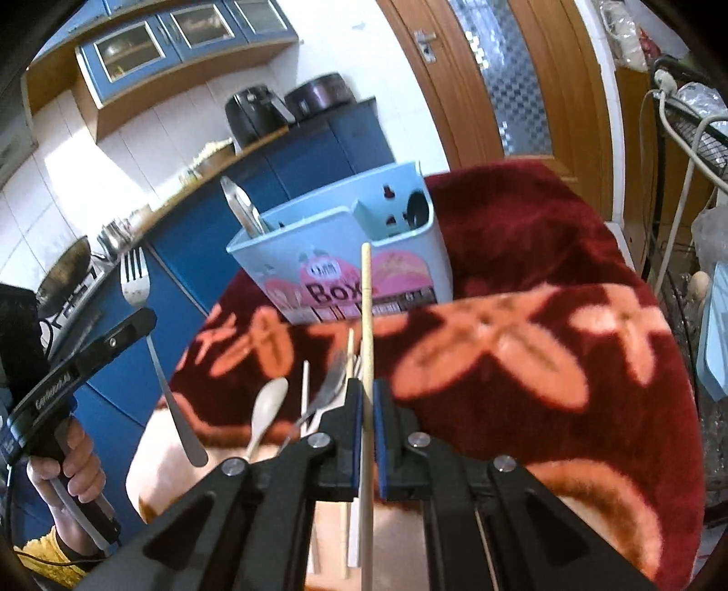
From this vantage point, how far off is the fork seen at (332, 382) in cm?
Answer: Around 21.5cm.
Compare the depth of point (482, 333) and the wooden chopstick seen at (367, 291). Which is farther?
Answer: Point (482, 333).
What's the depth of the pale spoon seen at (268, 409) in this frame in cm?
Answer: Around 21.6cm.
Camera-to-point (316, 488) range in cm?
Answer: Around 6.4cm.
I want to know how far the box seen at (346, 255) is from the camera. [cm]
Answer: Around 21.4cm.
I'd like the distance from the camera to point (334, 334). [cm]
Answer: Around 26.2cm.
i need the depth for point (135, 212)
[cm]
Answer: Around 63.8cm.
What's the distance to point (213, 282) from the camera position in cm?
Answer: Around 70.5cm.
